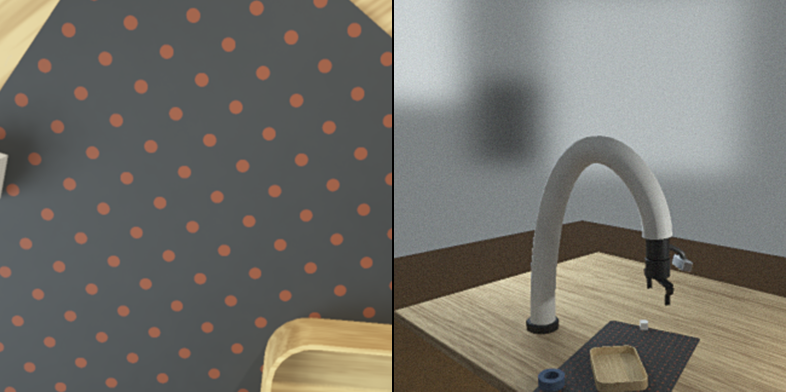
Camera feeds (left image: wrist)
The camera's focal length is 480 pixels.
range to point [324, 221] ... 20.7 cm
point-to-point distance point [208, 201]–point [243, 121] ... 3.9 cm
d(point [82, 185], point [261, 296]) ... 9.4 cm
